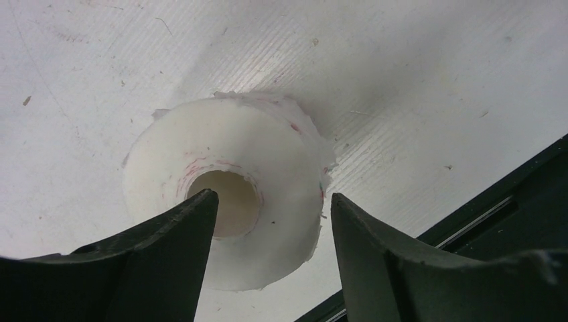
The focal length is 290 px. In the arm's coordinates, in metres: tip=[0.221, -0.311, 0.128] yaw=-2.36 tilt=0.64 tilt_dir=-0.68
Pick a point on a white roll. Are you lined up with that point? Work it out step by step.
White roll: pixel (237, 144)
Where the gripper would land, going straight down: (272, 197)
Error right in the image: about -0.017 m
Error up in the image: about 0.028 m
Image right, in the arm's axes = (cos(yaw), sin(yaw)) = (cos(-2.36), sin(-2.36)) = (-0.710, -0.704)
Image up, in the arm's axes = (-sin(yaw), cos(yaw)) = (0.704, -0.710)
Move = error right * image right + error up * image up = -0.017 * (-0.710, -0.704) + 0.028 * (0.704, -0.710) = (0.032, -0.008) m
Target = tip + move = (0.221, -0.311) + (0.032, -0.008) = (0.253, -0.319) m
Length of the move = sqrt(0.032^2 + (-0.008)^2) = 0.033 m
Lined up (within 0.02 m)? 0.033 >= 0.02, so no
